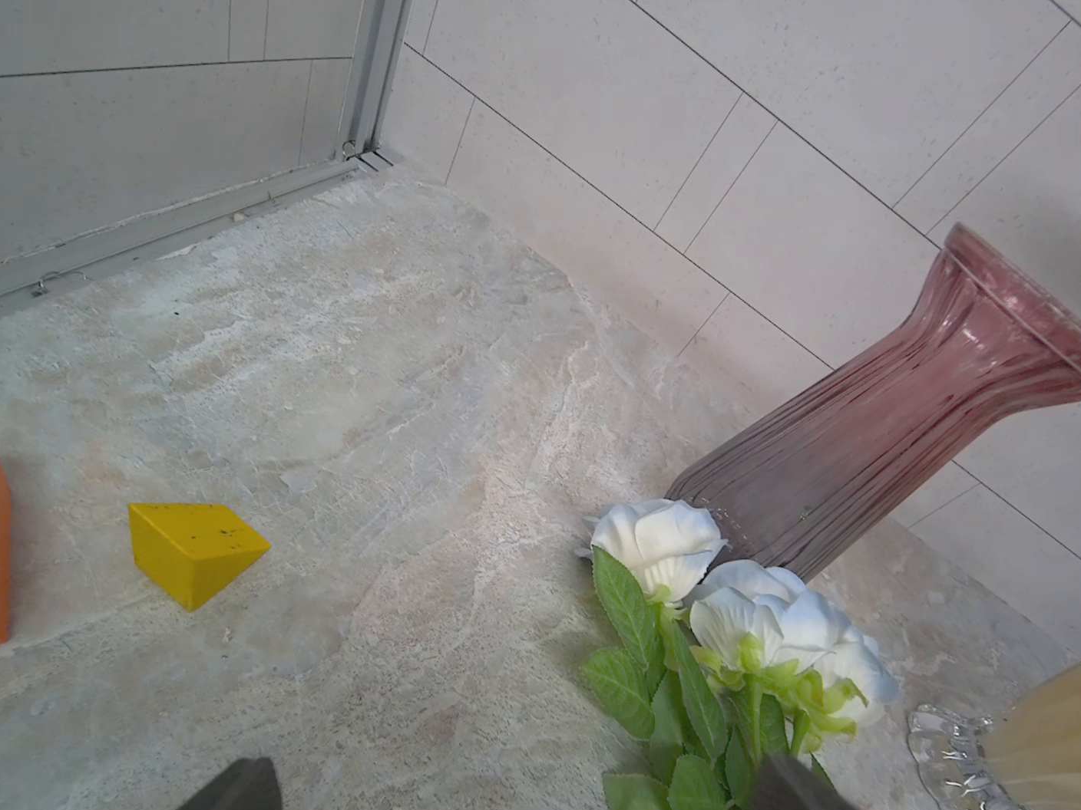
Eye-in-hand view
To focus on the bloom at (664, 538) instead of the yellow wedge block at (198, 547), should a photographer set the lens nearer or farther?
farther
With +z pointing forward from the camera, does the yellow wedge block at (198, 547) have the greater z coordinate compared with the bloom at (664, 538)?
no
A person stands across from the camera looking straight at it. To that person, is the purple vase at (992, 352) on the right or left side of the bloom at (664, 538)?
left
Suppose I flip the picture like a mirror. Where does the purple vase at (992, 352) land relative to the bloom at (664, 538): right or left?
left
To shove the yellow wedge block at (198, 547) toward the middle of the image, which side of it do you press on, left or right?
left
